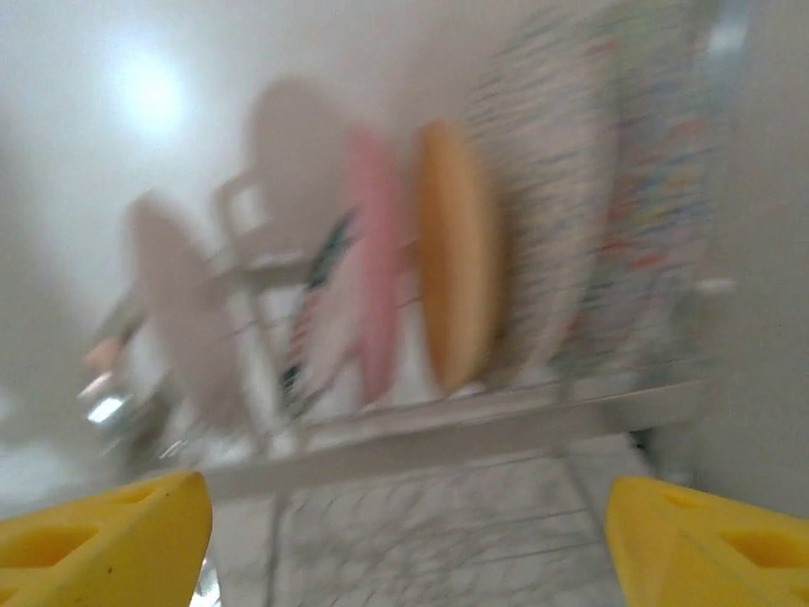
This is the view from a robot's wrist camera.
Question: Is the tan-orange plate at <455, 253> still farther away than 40 cm along the line the tool tip is pointing?
a: Yes
b: No
Answer: b

Question: Before grasping the tan-orange plate at <455, 253>, does the gripper need to go left?
a: No
b: Yes
Answer: a

